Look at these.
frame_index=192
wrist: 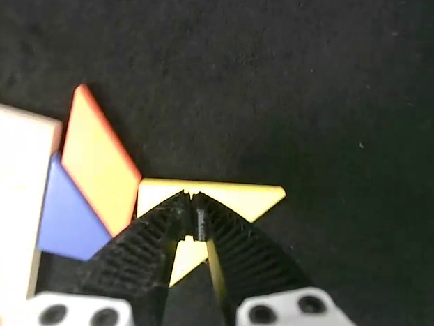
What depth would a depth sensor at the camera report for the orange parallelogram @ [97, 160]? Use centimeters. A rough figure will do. 15 centimetres
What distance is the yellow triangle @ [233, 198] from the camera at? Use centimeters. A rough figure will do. 16 centimetres
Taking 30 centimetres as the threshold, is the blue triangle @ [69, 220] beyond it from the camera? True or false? False
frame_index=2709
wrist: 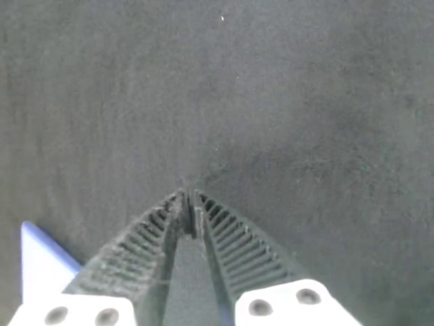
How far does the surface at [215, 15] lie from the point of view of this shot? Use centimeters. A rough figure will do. 14 centimetres
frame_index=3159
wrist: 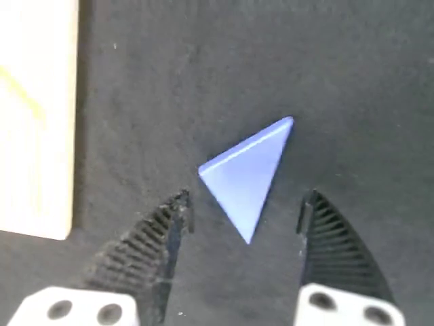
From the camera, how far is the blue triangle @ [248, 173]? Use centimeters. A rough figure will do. 15 centimetres
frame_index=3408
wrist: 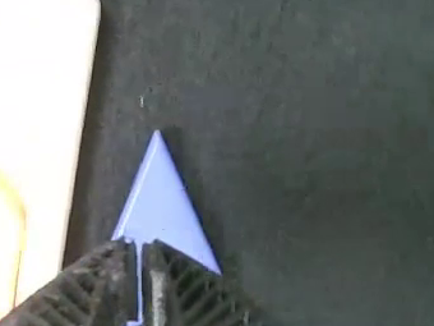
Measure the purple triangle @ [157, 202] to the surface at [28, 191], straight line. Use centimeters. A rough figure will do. 4 centimetres
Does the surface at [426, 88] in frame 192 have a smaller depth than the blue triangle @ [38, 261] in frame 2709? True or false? False
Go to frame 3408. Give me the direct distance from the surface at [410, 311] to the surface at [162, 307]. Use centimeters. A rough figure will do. 9 centimetres
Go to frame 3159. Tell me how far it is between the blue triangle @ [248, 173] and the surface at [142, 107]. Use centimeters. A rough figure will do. 6 centimetres
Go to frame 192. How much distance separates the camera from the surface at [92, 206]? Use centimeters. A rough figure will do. 16 centimetres
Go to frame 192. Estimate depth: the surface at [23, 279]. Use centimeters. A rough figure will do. 16 centimetres
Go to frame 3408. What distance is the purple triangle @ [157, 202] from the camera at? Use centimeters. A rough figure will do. 16 centimetres
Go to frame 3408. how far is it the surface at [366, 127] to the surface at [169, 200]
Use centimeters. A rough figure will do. 6 centimetres
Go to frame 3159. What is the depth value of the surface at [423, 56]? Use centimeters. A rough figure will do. 13 centimetres
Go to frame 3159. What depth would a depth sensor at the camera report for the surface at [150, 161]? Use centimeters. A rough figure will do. 15 centimetres
